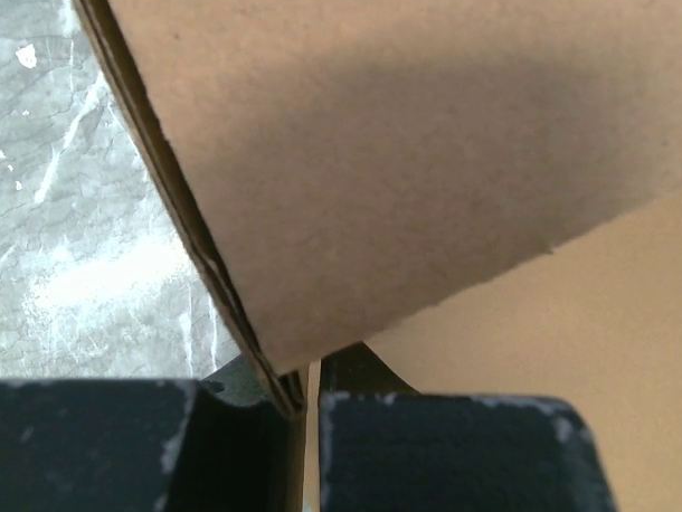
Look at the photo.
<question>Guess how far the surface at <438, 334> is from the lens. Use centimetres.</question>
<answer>22.8 centimetres.</answer>
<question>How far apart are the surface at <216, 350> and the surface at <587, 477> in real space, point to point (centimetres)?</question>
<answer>20.5 centimetres.</answer>
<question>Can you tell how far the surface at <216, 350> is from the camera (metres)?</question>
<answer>0.217 metres.</answer>
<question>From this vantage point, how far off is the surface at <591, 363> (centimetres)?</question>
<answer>23.1 centimetres.</answer>
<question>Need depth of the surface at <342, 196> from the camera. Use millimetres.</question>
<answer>76 millimetres.</answer>
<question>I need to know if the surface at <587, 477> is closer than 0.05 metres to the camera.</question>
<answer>Yes.</answer>
